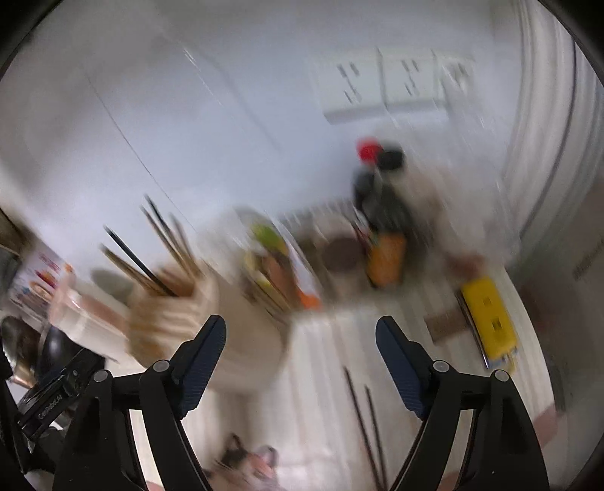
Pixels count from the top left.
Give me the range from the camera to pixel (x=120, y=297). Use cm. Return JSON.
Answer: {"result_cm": 50.5}
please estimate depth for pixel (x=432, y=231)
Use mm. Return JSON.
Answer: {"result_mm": 309}
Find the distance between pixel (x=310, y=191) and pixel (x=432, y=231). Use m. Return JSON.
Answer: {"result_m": 0.201}
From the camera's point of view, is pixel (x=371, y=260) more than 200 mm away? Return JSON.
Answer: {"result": true}
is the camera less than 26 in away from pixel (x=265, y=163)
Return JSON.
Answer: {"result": true}
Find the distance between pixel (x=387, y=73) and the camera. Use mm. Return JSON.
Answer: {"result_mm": 215}
